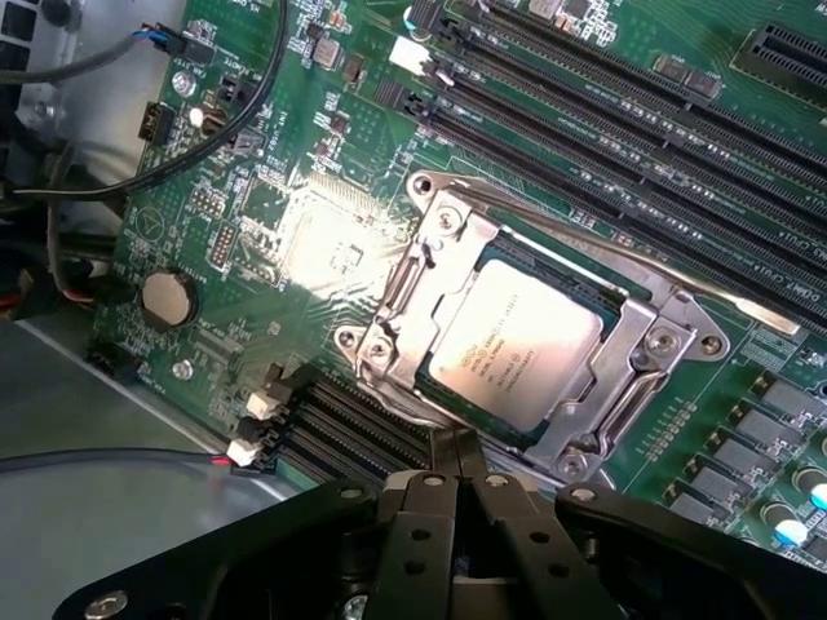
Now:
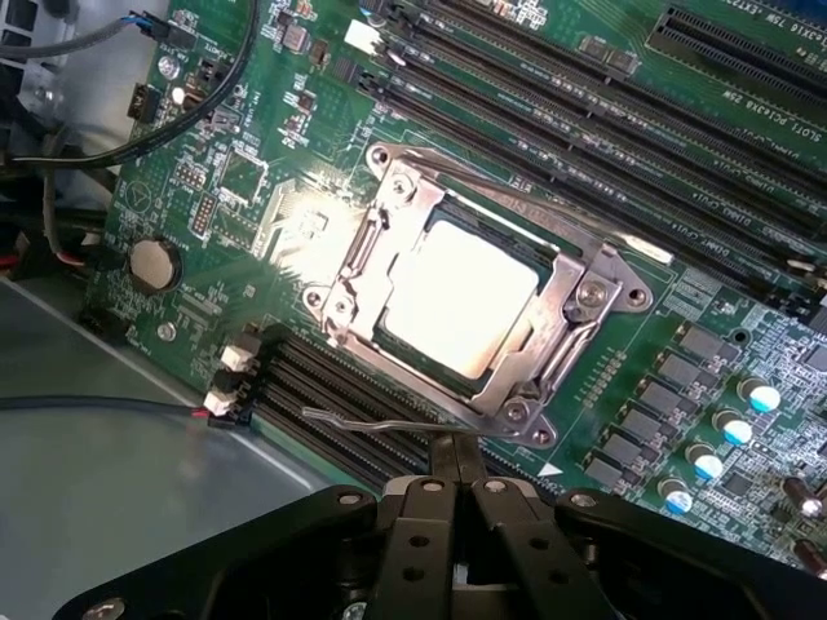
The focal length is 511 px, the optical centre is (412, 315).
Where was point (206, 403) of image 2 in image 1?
[229, 453]
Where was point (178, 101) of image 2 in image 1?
[197, 123]
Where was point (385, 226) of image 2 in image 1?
[429, 263]
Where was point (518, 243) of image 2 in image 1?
[580, 284]
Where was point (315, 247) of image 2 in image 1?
[348, 283]
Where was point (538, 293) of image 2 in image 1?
[602, 340]
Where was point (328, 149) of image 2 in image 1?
[364, 176]
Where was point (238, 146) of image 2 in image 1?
[261, 171]
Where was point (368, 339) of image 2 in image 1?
[410, 385]
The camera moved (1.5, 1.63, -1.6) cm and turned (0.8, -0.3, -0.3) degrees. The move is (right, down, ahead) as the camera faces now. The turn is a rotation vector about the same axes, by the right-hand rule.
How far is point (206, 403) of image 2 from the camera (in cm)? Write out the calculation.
In image 1: (229, 453)
Lens distortion: small
With the camera's turn undone = (229, 453) rotated by (-0.8, 0.3, 0.3) degrees = (231, 459)
Parallax in y = 459 − 403 = 56 px
Pixels from centre = 459 − 315 = 144 px
Depth = (focal length × move down − pixels from centre × move ahead) / parallax = (511 × 1.63 − 144 × (-1.6)) / 56 = (832.93 − (-230.4)) / 56 = 1063.33 / 56 = 19.0 cm
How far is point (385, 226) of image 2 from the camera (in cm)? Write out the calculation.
In image 1: (429, 263)
Lens distortion: small
With the camera's turn undone = (429, 263) rotated by (-0.8, 0.3, 0.3) degrees = (432, 270)
Parallax in x = 432 − 385 = 47 px
Pixels from centre = 432 − 412 = 20 px
Depth = (focal length × move right − pixels from centre × move ahead) / parallax = (511 × 1.5 − 20 × (-1.6)) / 47 = (766.5 − (-32)) / 47 = 798.5 / 47 = 17.0 cm
